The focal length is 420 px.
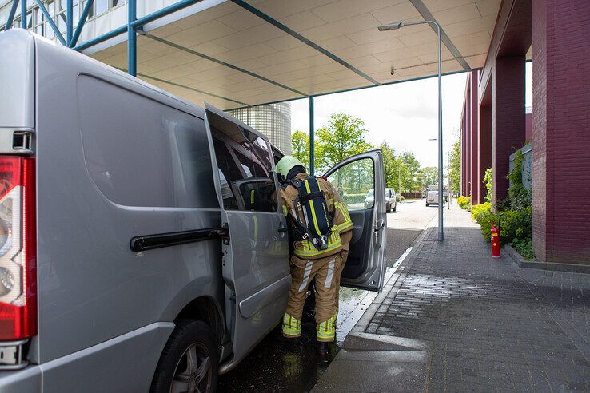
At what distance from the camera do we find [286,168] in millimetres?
4230

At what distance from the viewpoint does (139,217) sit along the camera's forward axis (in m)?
2.06

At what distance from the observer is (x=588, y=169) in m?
6.88

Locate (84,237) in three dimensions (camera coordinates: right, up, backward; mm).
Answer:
(-874, -171, -1737)

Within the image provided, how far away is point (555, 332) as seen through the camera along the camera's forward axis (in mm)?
4246

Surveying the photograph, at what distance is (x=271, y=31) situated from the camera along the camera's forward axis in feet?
36.3

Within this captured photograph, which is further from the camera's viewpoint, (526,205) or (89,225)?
(526,205)

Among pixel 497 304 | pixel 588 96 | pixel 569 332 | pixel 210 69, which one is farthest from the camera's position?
pixel 210 69

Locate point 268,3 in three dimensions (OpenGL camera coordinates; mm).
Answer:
(-606, 4371, -9477)

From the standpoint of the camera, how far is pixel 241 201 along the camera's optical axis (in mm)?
3049

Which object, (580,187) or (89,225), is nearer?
(89,225)

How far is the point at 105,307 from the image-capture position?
1.82 metres

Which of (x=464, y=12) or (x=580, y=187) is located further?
(x=464, y=12)

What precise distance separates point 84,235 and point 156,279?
50 centimetres

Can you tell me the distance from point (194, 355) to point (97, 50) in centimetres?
1233

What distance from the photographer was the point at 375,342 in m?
4.09

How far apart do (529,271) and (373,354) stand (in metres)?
4.72

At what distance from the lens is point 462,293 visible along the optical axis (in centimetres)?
598

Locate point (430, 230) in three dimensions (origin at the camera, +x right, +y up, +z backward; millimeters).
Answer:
(5236, -1313, -16172)

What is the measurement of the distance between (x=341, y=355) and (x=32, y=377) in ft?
9.08

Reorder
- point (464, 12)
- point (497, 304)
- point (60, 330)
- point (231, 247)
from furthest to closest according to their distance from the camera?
point (464, 12)
point (497, 304)
point (231, 247)
point (60, 330)

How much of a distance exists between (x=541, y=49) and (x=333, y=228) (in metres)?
6.07

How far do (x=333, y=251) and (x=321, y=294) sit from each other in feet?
1.45
